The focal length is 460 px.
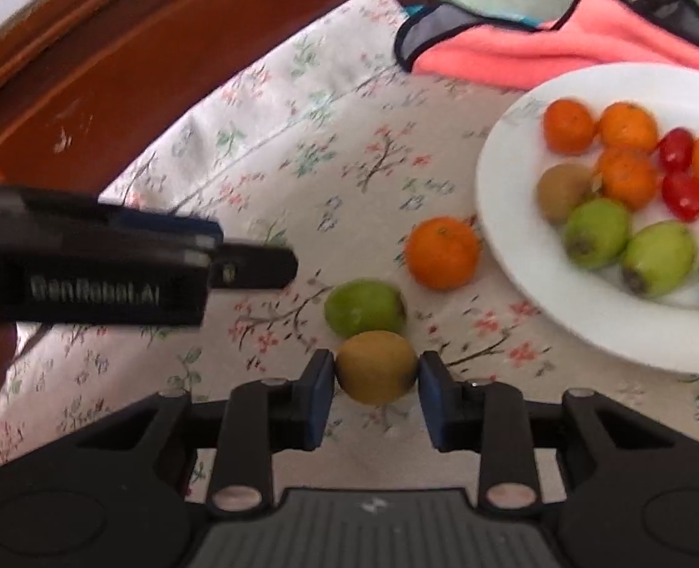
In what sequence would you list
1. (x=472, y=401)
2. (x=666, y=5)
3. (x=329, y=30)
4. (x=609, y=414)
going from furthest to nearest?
1. (x=329, y=30)
2. (x=666, y=5)
3. (x=472, y=401)
4. (x=609, y=414)

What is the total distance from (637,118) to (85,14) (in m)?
0.34

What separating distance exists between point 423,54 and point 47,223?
11.00 inches

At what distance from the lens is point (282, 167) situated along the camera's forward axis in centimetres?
30.1

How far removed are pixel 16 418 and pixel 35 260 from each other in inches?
9.29

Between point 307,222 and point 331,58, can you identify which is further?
point 331,58

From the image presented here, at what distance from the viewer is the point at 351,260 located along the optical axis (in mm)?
232

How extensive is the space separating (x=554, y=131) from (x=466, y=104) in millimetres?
87

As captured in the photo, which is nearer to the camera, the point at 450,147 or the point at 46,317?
the point at 46,317

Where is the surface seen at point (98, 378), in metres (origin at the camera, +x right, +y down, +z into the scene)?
(-0.149, 0.058, 0.244)

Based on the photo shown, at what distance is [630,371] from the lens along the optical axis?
0.503 ft

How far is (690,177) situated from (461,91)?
0.17m

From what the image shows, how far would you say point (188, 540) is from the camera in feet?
0.16

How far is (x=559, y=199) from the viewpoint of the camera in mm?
184

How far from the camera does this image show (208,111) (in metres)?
0.32

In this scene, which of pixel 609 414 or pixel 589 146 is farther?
pixel 589 146

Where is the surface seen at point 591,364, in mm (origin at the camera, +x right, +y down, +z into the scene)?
(93, 32, 161)

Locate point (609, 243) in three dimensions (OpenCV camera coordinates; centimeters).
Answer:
(10.1, -1.4, 16.2)

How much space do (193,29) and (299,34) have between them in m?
0.09

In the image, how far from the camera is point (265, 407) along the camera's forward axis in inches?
3.32

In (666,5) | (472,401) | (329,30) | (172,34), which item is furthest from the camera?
(329,30)

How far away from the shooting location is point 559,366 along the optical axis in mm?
166

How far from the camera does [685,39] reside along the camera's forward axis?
0.672ft
